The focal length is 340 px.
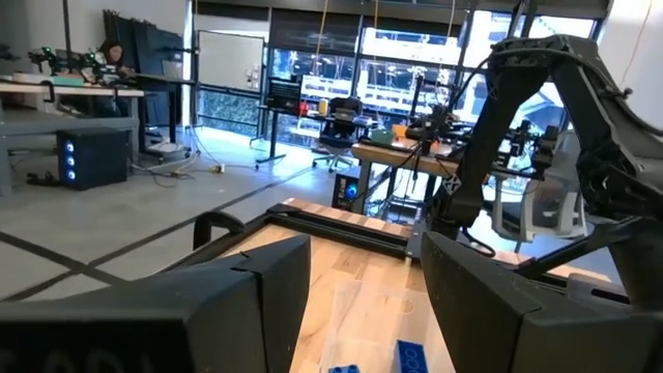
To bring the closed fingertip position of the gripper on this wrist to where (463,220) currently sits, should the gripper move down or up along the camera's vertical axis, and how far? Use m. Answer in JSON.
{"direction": "down", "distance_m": 0.038}

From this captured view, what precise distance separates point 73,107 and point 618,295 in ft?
13.185

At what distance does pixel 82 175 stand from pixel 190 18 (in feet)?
9.496

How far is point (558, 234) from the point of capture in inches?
76.53

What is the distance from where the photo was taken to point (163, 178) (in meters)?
3.404

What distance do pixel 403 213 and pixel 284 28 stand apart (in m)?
3.168

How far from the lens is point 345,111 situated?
146.51 inches

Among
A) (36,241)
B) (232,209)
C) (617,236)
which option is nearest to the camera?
(617,236)

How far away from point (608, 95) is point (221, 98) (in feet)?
16.460

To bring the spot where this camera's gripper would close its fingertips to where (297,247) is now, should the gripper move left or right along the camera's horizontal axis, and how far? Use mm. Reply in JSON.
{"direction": "left", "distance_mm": 20}

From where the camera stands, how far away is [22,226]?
7.106ft

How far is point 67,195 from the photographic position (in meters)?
2.707

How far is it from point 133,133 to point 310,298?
11.610 feet

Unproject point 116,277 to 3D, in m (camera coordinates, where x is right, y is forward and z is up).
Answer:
(-1.187, 1.807, -0.475)

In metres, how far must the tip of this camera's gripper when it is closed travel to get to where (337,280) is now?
0.476

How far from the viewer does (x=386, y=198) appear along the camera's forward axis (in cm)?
279.3

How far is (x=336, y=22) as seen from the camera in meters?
4.295

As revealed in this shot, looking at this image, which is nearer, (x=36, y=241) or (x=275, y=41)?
(x=36, y=241)

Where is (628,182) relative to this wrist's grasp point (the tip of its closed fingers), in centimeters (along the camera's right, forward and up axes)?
(25.2, 18.6, 2.5)

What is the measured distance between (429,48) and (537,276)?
12.942 ft

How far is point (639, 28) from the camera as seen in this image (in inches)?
131.45

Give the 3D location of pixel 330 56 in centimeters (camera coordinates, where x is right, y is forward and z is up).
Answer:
(-5.1, 439.5, 175.0)

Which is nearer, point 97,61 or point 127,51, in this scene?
point 97,61

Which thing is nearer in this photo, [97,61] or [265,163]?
[97,61]

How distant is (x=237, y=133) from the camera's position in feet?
16.070

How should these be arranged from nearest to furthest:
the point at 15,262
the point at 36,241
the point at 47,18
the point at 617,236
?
the point at 617,236, the point at 15,262, the point at 36,241, the point at 47,18

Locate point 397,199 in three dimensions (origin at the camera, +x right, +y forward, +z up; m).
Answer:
(0.532, 2.867, -0.082)
